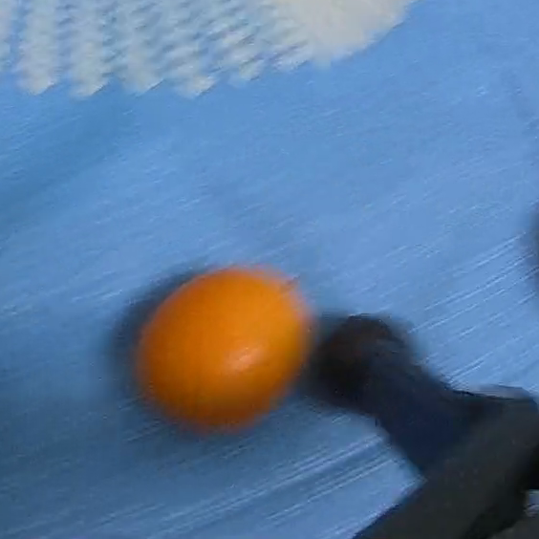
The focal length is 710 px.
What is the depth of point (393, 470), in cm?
16.3
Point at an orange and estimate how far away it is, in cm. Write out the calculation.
Position in the image: (227, 344)
Opposite edges: (169, 416), (280, 277)
Size in the image = √((280 − 169)² + (416 − 277)²) = 178 px
Physical size ≈ 3.9 cm
Depth = focal length × physical size / size in the image = 710 × 3.9 / 178 = 15.6 cm
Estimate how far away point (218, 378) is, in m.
0.145
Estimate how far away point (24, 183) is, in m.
0.181
